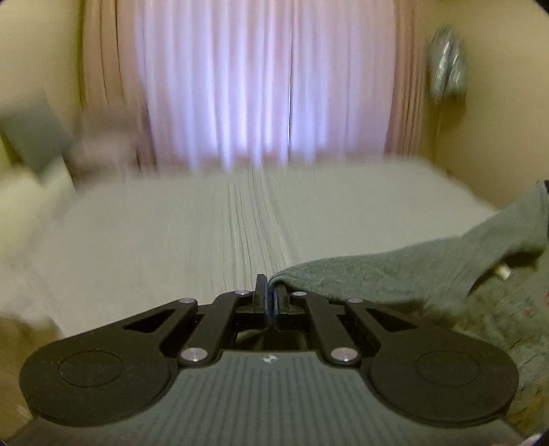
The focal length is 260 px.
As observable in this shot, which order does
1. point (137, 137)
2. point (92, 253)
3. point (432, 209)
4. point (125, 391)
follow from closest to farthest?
point (125, 391)
point (92, 253)
point (432, 209)
point (137, 137)

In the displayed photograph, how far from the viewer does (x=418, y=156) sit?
4.874 feet

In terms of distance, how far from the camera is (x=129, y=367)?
0.051 meters

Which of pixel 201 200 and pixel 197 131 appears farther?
pixel 197 131

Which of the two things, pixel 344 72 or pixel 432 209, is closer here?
pixel 432 209

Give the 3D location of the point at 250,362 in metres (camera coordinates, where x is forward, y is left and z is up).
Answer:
(0.060, 0.006, -0.035)

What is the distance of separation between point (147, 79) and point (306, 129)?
2.963 feet

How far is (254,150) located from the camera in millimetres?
1353

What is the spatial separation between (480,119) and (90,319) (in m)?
2.216

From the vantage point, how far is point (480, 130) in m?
1.263

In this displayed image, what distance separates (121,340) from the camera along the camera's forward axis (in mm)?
61

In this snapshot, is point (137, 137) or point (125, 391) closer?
point (125, 391)

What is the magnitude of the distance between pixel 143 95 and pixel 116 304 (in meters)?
1.119

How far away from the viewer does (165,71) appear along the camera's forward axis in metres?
1.034

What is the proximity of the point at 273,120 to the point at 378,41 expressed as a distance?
2.666 feet

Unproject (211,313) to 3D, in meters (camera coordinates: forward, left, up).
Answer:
(0.087, 0.022, -0.030)

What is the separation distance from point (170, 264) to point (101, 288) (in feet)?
0.624

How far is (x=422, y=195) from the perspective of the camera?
3.148 ft

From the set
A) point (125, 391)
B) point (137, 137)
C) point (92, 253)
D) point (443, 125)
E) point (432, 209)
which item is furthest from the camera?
point (443, 125)

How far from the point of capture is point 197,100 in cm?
115.0

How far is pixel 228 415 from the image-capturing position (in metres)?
0.042

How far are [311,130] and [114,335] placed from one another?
1.441 metres

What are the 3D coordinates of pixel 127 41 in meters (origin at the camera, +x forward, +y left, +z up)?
(0.934, 0.787, 1.005)
